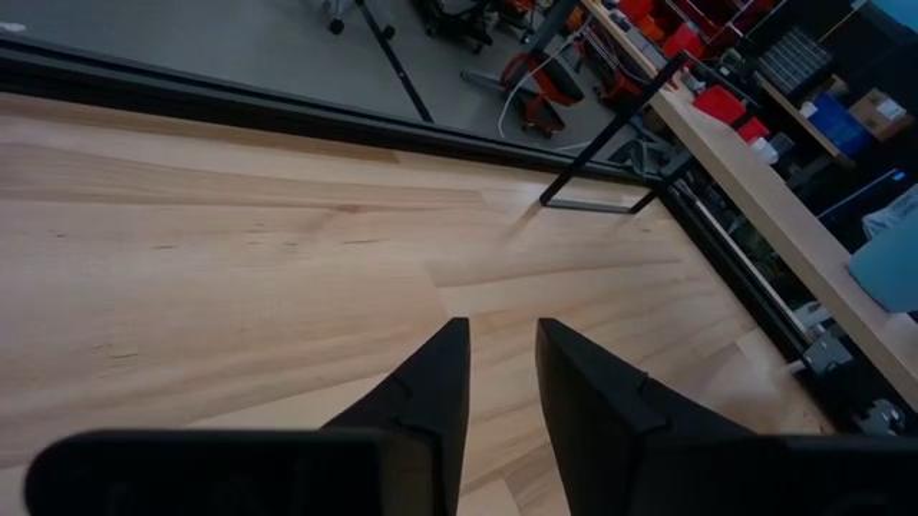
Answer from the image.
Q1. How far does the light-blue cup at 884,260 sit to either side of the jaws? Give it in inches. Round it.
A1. right: 12

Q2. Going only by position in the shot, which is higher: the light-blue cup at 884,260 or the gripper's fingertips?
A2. the light-blue cup at 884,260

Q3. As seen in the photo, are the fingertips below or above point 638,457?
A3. above

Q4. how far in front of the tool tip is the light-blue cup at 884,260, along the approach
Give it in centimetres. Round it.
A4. 24

